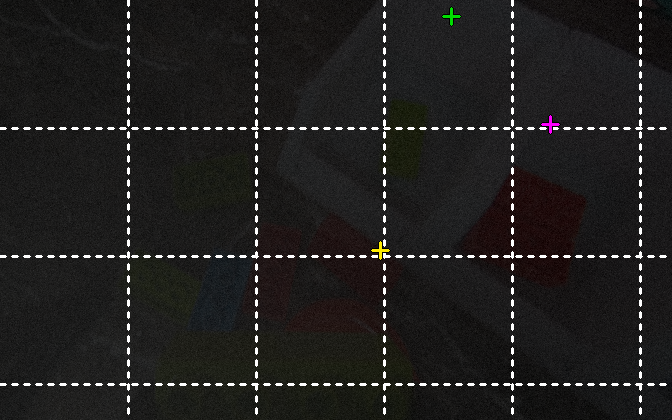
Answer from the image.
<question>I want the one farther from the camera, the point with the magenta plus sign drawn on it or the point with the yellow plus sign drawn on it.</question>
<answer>point with the magenta plus sign drawn on it</answer>
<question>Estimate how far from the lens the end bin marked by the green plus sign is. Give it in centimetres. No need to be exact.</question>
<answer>28</answer>
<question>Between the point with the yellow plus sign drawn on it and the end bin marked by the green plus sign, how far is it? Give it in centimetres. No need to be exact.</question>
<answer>18</answer>
